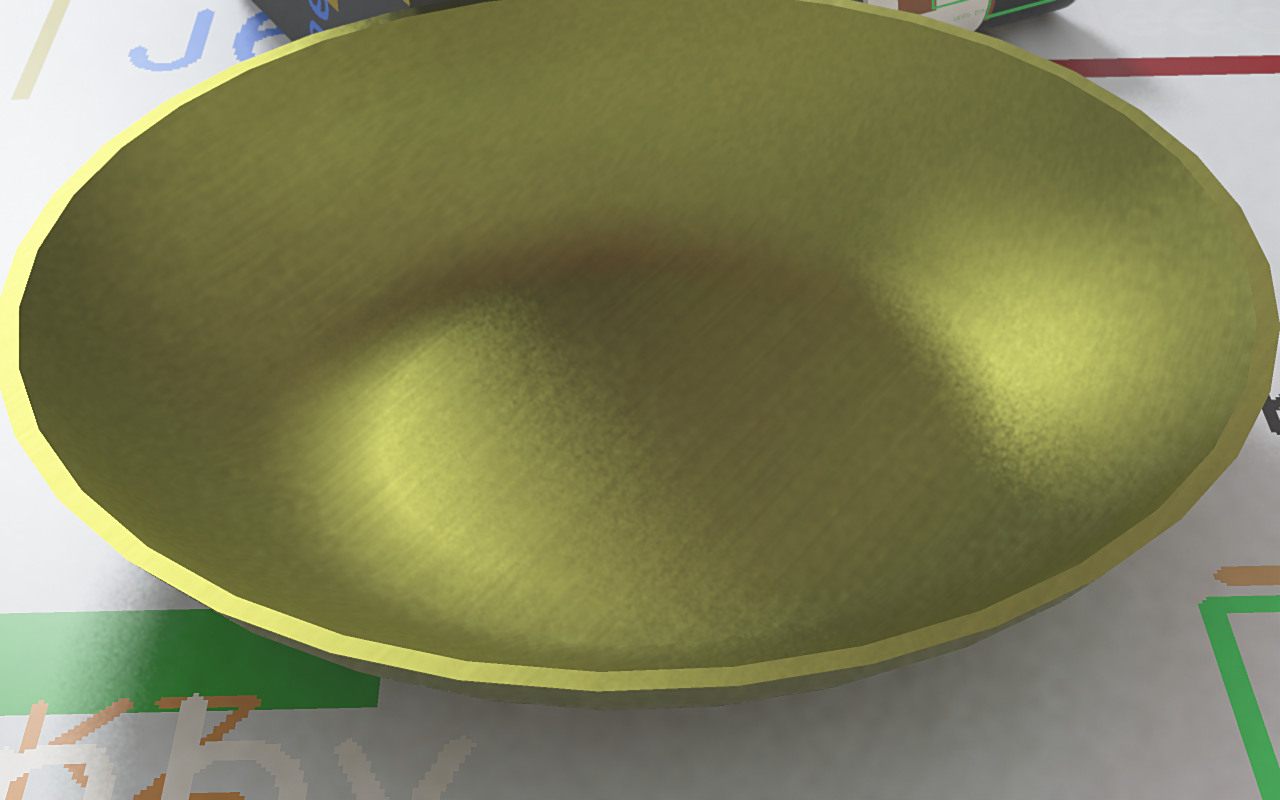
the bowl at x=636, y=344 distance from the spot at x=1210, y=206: 9 centimeters
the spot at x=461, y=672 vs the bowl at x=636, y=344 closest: The spot at x=461, y=672
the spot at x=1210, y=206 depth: 32 centimeters
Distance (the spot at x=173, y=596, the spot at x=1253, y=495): 15 centimeters
